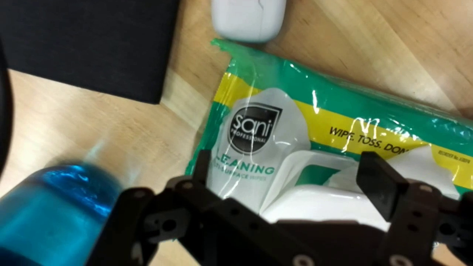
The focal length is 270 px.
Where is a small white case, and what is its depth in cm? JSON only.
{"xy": [249, 18], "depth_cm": 16.8}
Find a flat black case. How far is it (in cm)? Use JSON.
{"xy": [88, 44], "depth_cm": 18.5}
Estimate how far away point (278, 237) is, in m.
0.079
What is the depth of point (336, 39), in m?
0.201
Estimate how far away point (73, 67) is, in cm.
19.0
